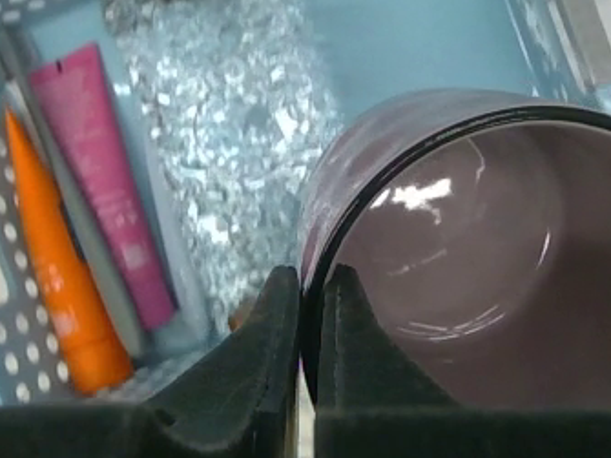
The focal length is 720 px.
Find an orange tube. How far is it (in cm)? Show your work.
Pixel: (95, 354)
Edge pixels: (11, 158), (107, 386)
Span in the image = √((107 − 11)² + (386 − 158)²) = 247 px
Physical span ≈ 12.1 cm
Distance from the camera = focal length × physical span / span in the image = 720 × 12.1 / 247 = 35.3 cm
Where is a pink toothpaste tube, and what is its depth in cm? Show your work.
Pixel: (72, 86)
Edge pixels: (63, 58), (140, 320)
Span in the image = √((140 − 63)² + (320 − 58)²) = 273 px
Physical span ≈ 14.6 cm
Distance from the camera = focal length × physical span / span in the image = 720 × 14.6 / 273 = 38.5 cm
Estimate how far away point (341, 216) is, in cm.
13.1
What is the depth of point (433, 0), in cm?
35.4
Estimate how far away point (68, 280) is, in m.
0.343
